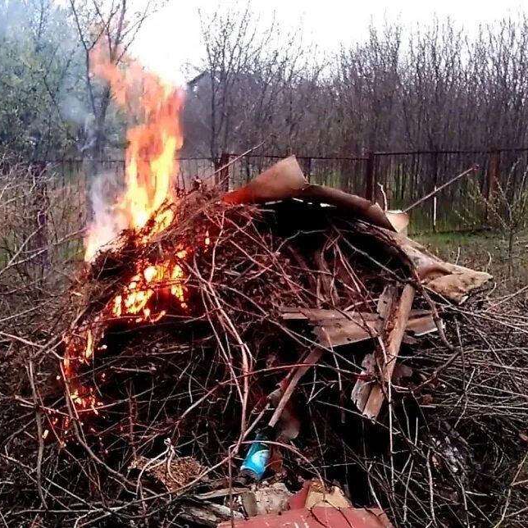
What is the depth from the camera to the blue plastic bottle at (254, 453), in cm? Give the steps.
Edge pixels: (264, 430), (243, 476)
True size across the line of sight ≈ 25.4 cm
Size in pixels = √((264 − 243)² + (476 − 430)²) = 51 px
Focal length ≈ 700 px
Depth = focal length × true size / size in pixels = 700 × 25.4 / 51 = 348.6 cm
